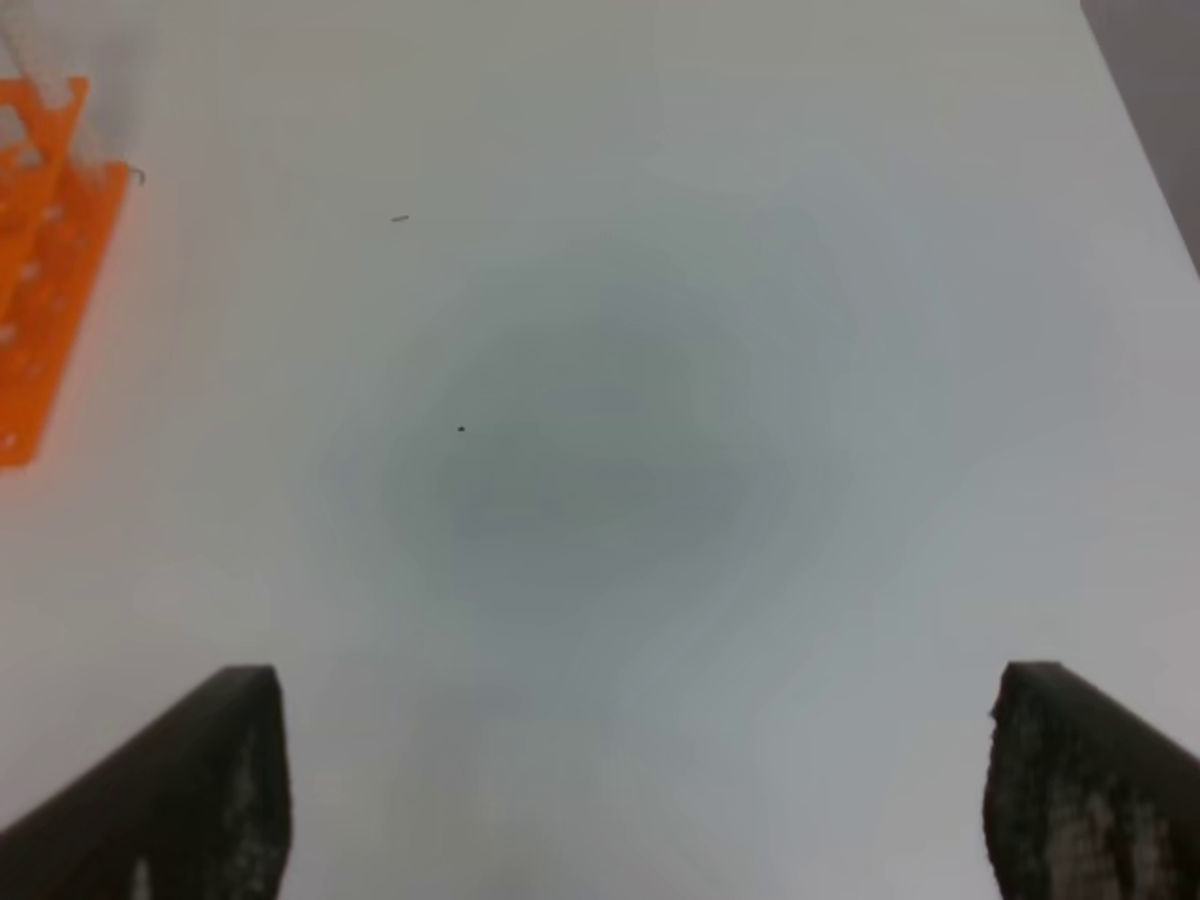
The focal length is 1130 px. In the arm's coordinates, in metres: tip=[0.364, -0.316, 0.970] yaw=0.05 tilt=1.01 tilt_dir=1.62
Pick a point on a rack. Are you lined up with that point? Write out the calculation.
Rack: at (40, 282)
Where the gripper would land if lowered vertically: below the image
Gap right in the image ≈ -0.230 m
Gap up in the image ≈ 0.284 m
Image right, in the arm's axes = (cos(yaw), sin(yaw)) = (cos(0.05), sin(0.05)) = (0.999, 0.050)
Image up, in the arm's axes = (-sin(yaw), cos(yaw)) = (-0.050, 0.999)
Move = gap right * image right + gap up * image up = -0.230 * (0.999, 0.050) + 0.284 * (-0.050, 0.999) = (-0.244, 0.272) m
Goal = tip + move = (0.364, -0.316) + (-0.244, 0.272) = (0.120, -0.044) m
Distance to move = sqrt((-0.244)^2 + 0.272^2) = 0.365 m
Lined up (within 0.02 m)? 0.365 >= 0.02, so no
